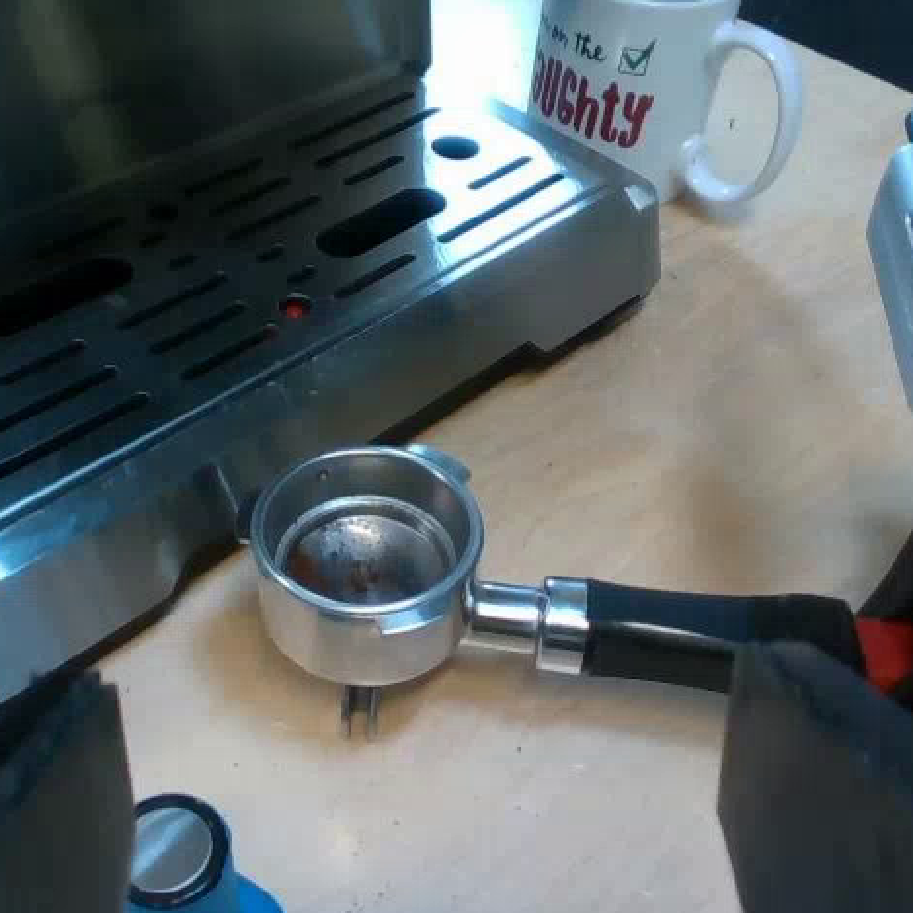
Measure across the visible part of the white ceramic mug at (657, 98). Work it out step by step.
Actual span ≈ 11.6 cm
Endpoints: (529, 98), (800, 98)
Span in the image = 800 - 529 = 271 px
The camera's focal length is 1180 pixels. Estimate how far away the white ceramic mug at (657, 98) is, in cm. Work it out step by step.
Distance = focal length × actual span / span in the image = 1180 × 11.6 / 271 = 50.5 cm
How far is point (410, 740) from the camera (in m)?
0.33
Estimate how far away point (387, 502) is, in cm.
32.7
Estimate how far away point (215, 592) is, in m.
0.36
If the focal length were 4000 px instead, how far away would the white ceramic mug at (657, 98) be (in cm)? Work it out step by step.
Distance = focal length × actual span / span in the image = 4000 × 11.6 / 271 = 171.2 cm
